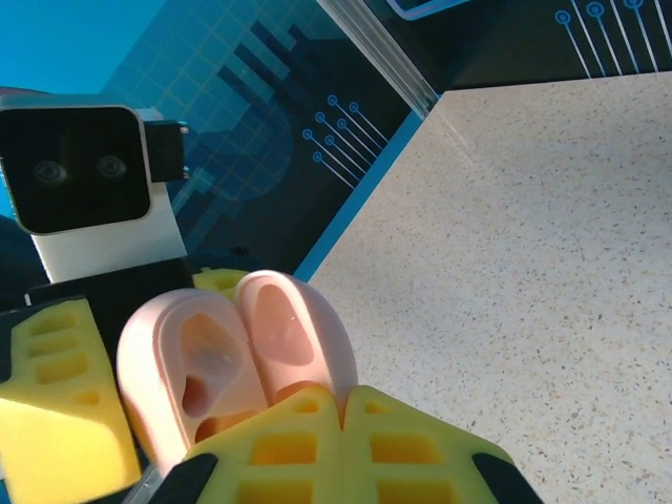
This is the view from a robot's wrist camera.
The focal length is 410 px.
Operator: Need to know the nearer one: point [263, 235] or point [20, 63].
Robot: Point [20, 63]
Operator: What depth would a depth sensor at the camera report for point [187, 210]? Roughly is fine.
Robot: 665 millimeters
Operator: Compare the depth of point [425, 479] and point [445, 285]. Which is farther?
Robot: Point [445, 285]
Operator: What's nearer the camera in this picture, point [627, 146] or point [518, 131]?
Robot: Point [627, 146]
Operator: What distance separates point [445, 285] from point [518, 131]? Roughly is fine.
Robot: 227 millimeters
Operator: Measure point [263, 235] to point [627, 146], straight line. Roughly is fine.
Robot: 538 millimeters
